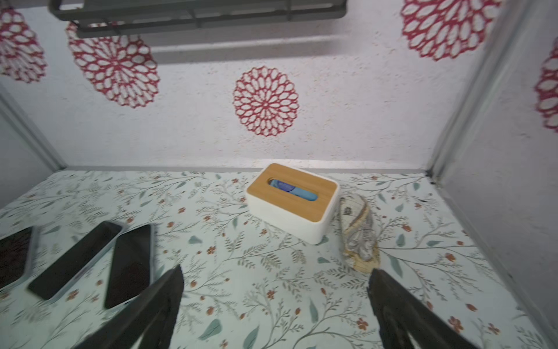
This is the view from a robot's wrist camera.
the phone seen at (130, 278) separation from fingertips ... 15 inches
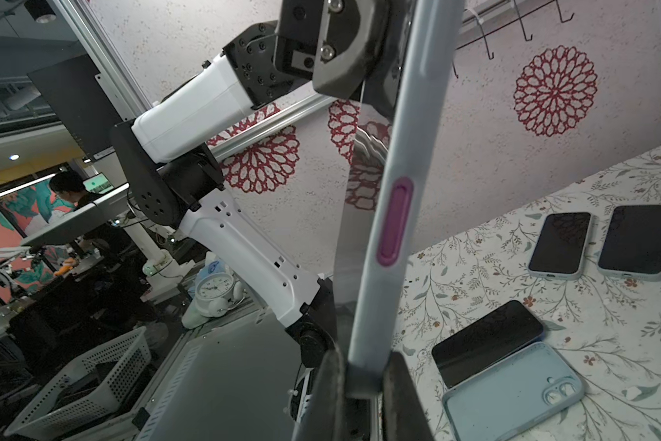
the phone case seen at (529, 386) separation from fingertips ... 15 inches
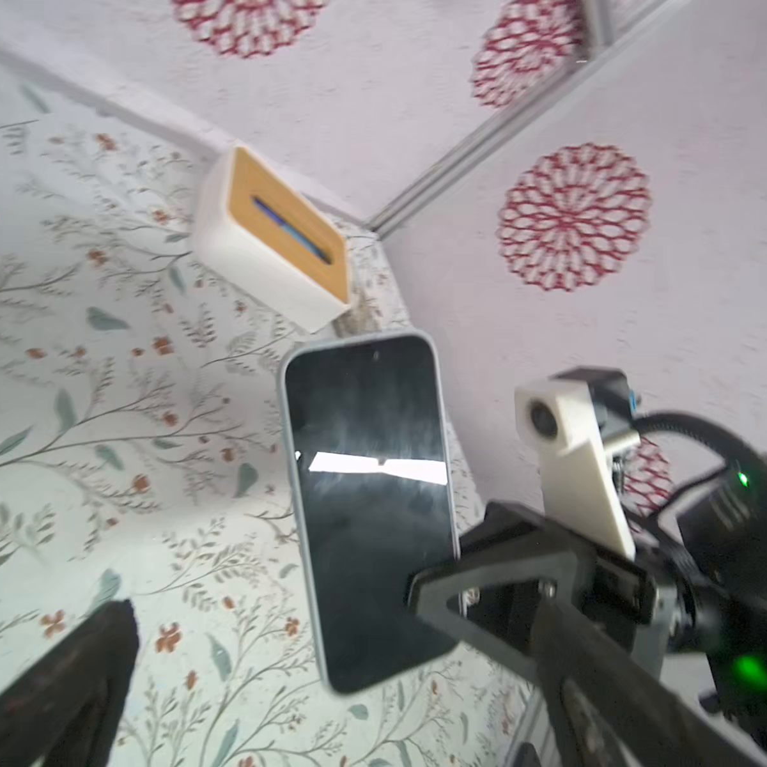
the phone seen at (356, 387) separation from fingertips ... 4 inches
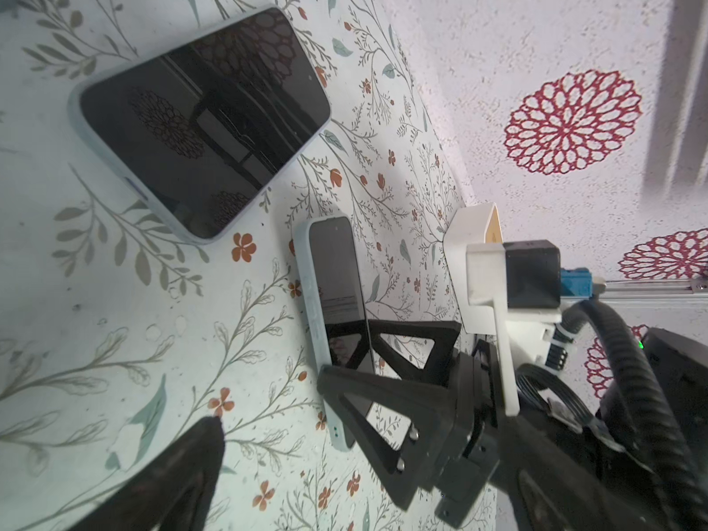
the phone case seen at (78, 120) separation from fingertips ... 6 inches
